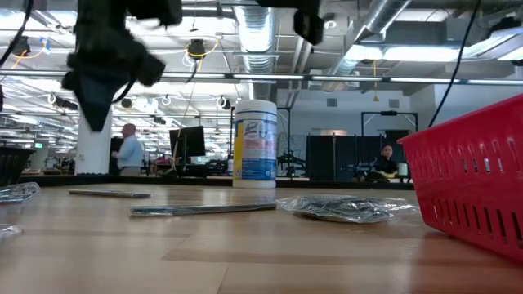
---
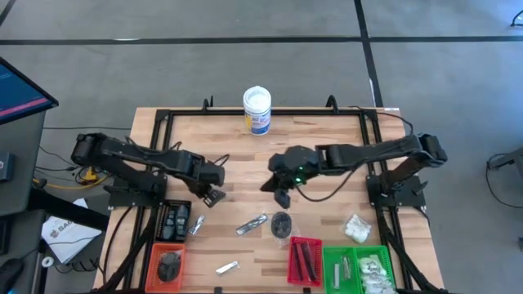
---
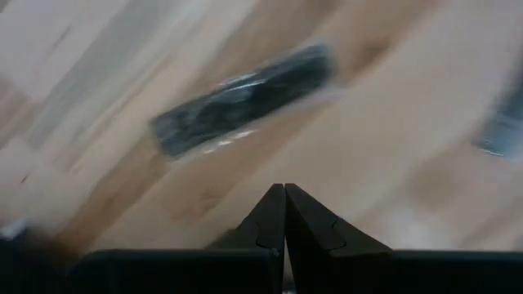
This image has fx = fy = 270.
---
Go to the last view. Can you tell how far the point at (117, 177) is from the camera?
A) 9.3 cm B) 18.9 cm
B
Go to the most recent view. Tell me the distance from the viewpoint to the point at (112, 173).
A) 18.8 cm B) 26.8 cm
A
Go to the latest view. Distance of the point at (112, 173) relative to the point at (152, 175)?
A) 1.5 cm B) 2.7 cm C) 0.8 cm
B
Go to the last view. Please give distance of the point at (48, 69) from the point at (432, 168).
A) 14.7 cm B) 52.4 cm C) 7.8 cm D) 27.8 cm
D
